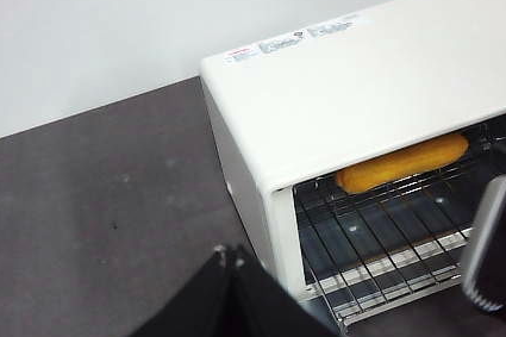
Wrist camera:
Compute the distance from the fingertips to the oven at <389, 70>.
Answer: 15.0 in.
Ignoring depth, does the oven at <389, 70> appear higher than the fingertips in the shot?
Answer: Yes.
